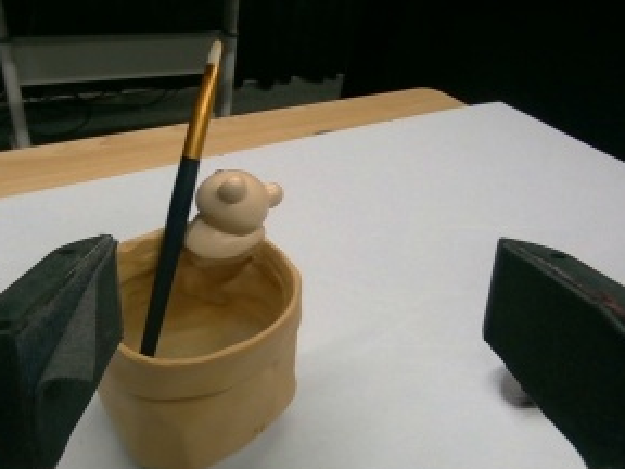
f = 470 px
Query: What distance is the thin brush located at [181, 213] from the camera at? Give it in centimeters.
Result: 17.4 cm
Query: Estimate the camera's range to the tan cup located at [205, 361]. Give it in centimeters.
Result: 13.8 cm
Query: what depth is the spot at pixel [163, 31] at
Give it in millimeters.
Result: 1558 mm
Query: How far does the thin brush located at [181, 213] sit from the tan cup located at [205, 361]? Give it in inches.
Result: 2.4 in
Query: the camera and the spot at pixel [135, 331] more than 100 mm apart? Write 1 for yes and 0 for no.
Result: 1
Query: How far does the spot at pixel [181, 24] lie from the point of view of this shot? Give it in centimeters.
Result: 157.8 cm
